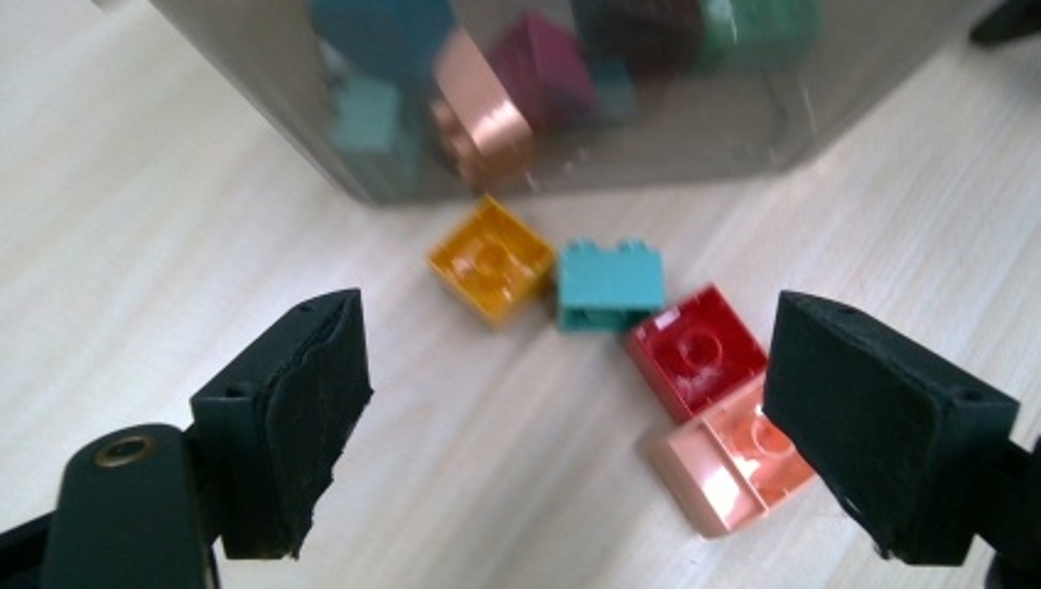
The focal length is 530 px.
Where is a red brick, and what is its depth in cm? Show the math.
Position in the image: (698, 357)
Edges: (649, 381), (742, 322)
Apparent size = sqrt((742 - 649)**2 + (381 - 322)**2) = 110 px
Real size ~ 3.4 cm
Distance from the camera = focal length * real size / apparent size = 530 * 3.4 / 110 = 16.4 cm
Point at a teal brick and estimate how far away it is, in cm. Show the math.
Position in the image: (612, 285)
Edges: (558, 285), (664, 285)
Apparent size = 664 - 558 = 106 px
Real size ~ 3.2 cm
Distance from the camera = focal length * real size / apparent size = 530 * 3.2 / 106 = 16.0 cm
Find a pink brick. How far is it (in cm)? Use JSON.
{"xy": [725, 462], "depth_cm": 15.7}
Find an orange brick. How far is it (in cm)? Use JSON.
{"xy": [492, 258], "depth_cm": 18.4}
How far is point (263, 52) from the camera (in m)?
0.12
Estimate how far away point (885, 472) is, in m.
0.07
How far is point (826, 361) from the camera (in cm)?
8.1
